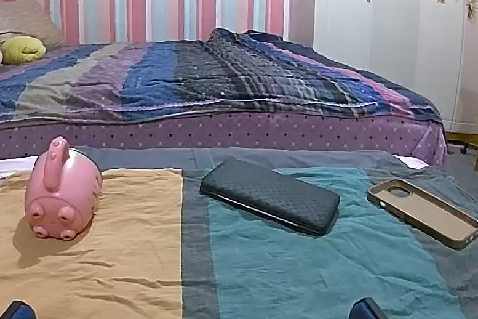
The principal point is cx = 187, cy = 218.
Operator: I need the 3D location of the pink pig figurine in the camera's coordinate frame (x right, y down, z forward). What is it in mm?
Robot: -119, 3, 342
